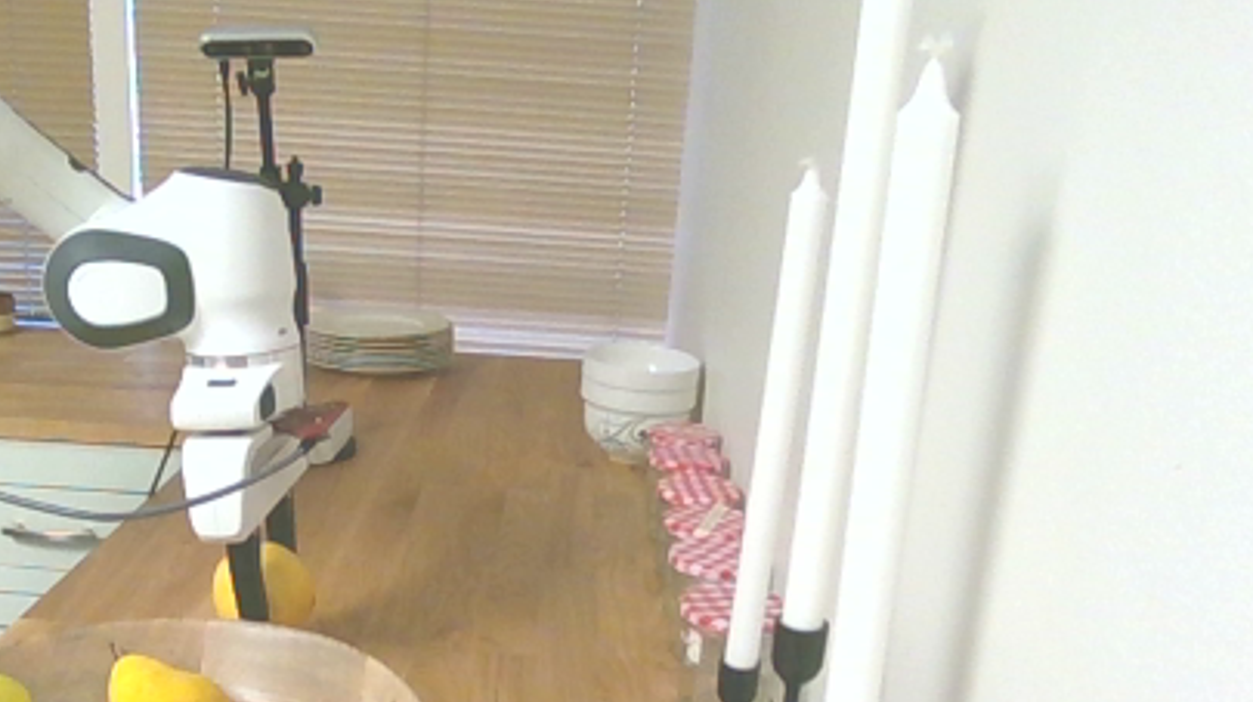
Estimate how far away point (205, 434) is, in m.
0.844
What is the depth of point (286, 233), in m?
0.871
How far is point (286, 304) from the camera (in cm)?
88.1
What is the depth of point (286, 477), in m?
0.952
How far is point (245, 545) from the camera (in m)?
0.898
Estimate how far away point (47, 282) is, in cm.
84.7
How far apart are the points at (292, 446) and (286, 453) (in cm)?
1.8
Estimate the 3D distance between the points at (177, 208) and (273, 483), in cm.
21.4
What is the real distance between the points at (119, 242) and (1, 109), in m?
0.174
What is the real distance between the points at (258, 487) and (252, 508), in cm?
2.2
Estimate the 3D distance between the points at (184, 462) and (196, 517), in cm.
4.0
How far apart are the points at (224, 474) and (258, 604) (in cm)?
13.2
